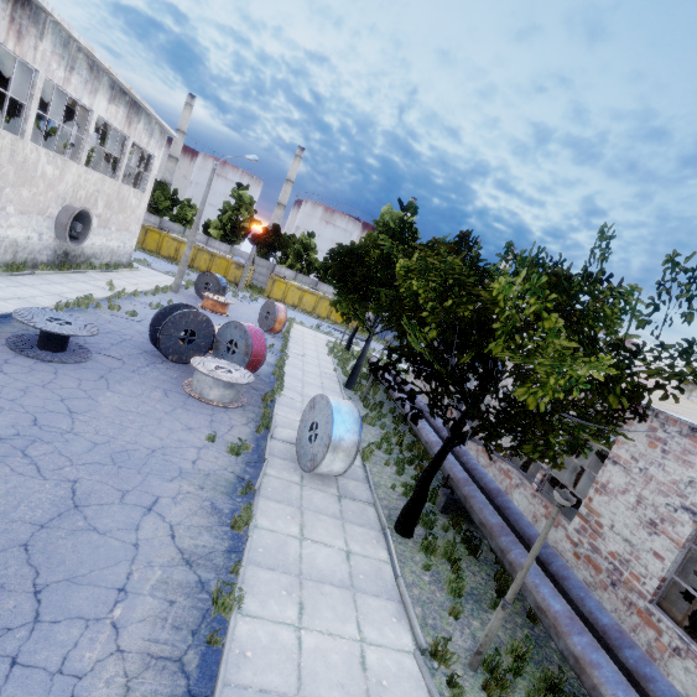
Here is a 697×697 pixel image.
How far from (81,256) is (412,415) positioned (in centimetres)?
2290

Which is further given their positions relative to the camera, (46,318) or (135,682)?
(46,318)

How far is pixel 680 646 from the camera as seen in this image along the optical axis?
766 centimetres

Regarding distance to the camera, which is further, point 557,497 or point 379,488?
point 379,488

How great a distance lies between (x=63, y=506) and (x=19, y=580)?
1473 millimetres

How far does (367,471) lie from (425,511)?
198 cm

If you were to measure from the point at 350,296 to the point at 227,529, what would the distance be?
12283mm

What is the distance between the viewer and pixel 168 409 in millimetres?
10901

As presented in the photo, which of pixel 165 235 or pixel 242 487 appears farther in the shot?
pixel 165 235

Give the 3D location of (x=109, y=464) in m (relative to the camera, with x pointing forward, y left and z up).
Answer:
(7.77, 4.72, -2.29)

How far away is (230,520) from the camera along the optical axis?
24.9 ft

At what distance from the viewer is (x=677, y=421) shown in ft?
30.4

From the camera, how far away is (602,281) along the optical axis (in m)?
8.72

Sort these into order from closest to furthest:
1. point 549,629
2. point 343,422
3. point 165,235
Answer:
point 549,629, point 343,422, point 165,235

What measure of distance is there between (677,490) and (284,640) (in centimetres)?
883

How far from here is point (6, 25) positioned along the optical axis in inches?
527

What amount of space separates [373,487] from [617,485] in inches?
246

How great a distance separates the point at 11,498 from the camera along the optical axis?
242 inches

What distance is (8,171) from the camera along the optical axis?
1556cm

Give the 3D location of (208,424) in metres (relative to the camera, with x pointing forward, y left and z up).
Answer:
(10.97, 3.90, -2.09)

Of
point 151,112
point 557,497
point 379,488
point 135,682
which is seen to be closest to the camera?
point 135,682

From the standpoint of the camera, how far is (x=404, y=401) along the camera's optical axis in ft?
28.0

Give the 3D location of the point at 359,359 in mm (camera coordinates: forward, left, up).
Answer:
(20213, -543, -568)
